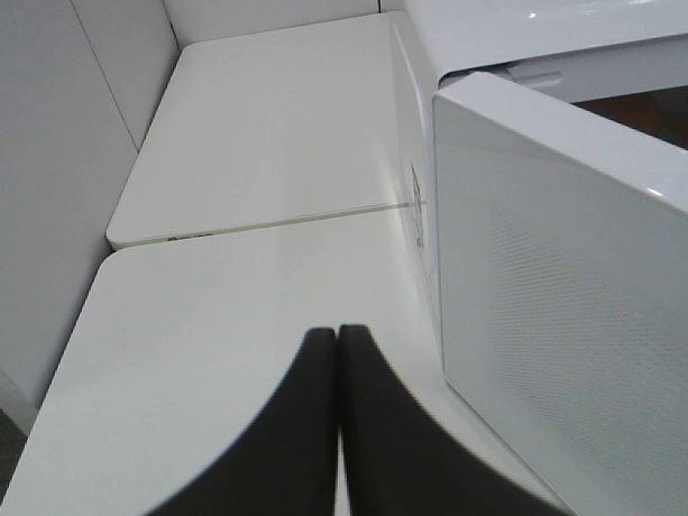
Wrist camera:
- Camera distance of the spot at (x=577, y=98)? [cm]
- 28.3 centimetres
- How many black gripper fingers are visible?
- There are two black gripper fingers.
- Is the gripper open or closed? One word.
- Closed
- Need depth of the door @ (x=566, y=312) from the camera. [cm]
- 25.9 centimetres
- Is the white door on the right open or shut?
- It is open
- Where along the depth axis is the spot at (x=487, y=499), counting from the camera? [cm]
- 6.2 centimetres
